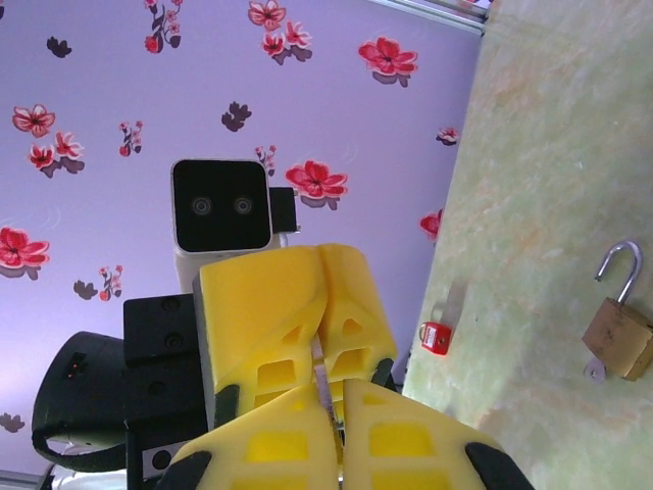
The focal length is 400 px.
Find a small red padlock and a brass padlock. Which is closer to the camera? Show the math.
Small red padlock: at (434, 334), depth ~ 56.1 cm
Brass padlock: at (617, 336), depth ~ 27.4 cm
Depths: 27.4 < 56.1
Closer: brass padlock
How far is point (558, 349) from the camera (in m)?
0.348
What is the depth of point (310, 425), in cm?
7.1
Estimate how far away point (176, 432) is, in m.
0.137
